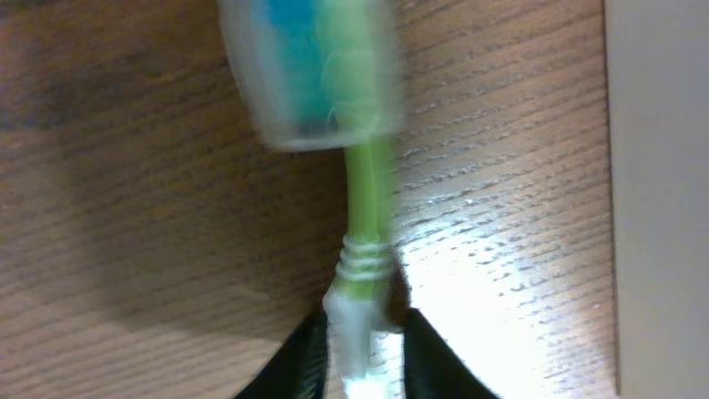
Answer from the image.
**Measured from the camera, is the spot at (564, 368) farther than the spot at (247, 116)?**
Yes.

**Compute the depth of the spot at (513, 368) in camera coordinates.**
The camera is 0.107 m from the spot at (513, 368).

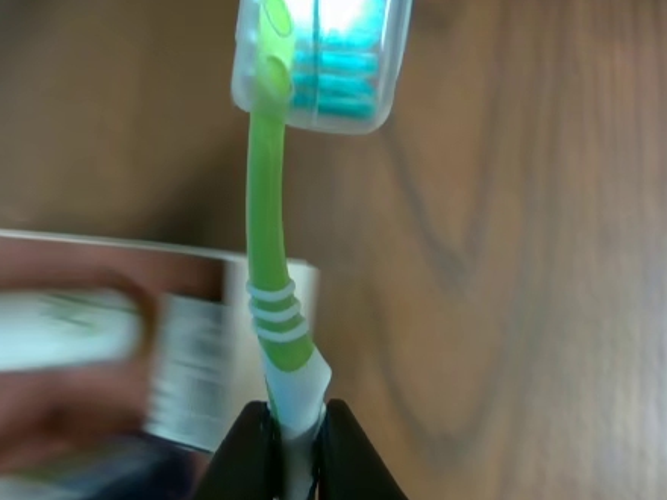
**Compute the depth of the spot at (238, 346) in camera coordinates.**
The camera is 0.273 m from the spot at (238, 346).

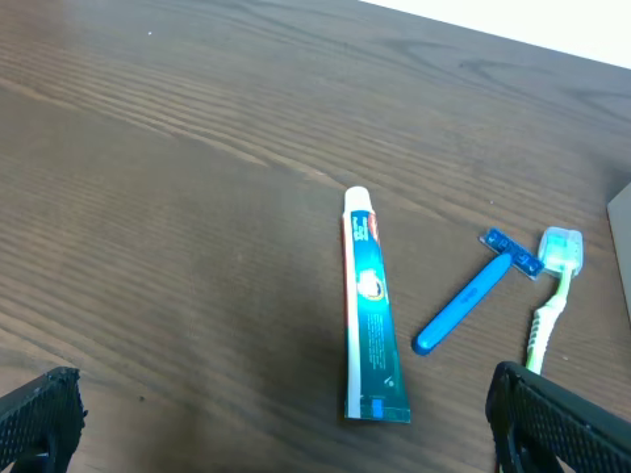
**Compute the depth of the spot at (78, 91) in camera coordinates.**
The camera is 0.335 m from the spot at (78, 91).

